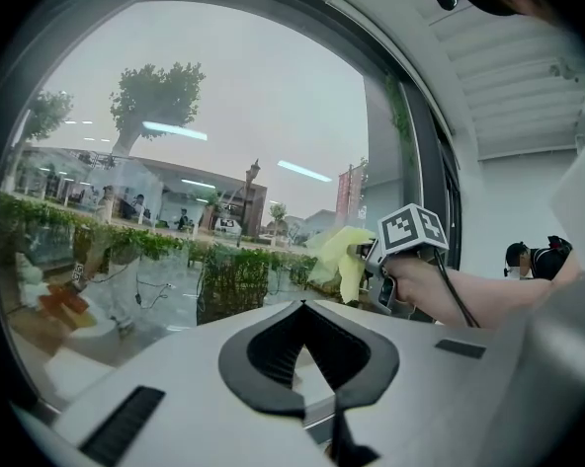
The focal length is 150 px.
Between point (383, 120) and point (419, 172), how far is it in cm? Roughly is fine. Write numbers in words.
forty-four centimetres
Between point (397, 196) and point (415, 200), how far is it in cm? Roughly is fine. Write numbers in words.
ten centimetres
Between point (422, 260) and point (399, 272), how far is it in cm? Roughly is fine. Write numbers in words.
four centimetres
